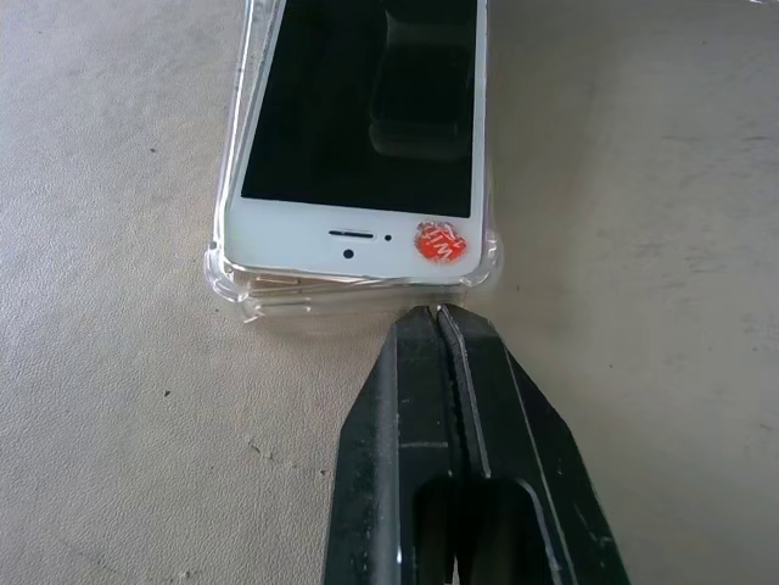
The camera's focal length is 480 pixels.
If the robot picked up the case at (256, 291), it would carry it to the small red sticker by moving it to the right in the frame.
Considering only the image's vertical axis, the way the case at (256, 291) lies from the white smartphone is down.
